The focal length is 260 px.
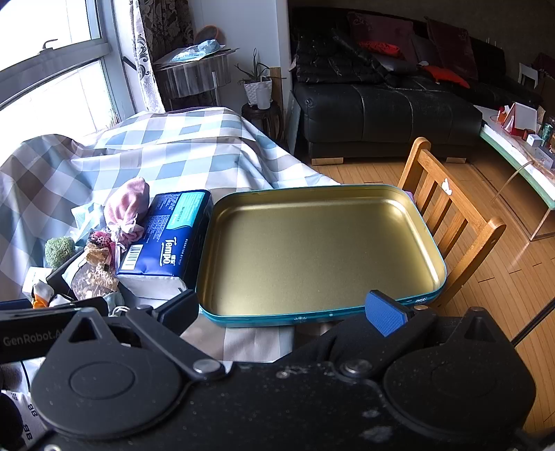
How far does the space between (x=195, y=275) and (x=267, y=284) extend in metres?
0.09

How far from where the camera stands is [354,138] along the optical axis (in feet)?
3.53

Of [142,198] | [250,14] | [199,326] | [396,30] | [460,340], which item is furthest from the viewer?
[396,30]

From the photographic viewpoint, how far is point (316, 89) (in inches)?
39.34

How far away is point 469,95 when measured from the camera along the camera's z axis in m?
1.40

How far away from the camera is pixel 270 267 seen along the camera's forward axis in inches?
12.96

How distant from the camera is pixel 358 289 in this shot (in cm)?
29.8

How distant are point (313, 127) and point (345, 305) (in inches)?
35.81

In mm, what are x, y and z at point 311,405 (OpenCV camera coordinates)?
(5, 36, 44)

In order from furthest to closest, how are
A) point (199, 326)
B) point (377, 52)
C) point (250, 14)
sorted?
point (377, 52)
point (250, 14)
point (199, 326)

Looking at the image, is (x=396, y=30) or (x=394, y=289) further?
(x=396, y=30)

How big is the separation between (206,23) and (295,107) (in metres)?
0.65

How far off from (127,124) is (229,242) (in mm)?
686

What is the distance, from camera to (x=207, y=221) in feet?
1.14

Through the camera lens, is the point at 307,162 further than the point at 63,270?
Yes

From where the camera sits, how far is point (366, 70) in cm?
111.2

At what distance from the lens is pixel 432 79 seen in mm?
1436

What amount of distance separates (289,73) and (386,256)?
3.863ft

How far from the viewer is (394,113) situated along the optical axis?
0.98 metres

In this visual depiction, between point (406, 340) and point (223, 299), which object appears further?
point (223, 299)

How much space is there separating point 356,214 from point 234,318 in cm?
23.8

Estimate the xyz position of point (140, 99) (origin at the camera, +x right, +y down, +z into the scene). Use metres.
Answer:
(-0.838, -0.750, 1.201)

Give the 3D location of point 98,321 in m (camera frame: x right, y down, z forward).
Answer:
(-0.060, 0.030, 0.064)
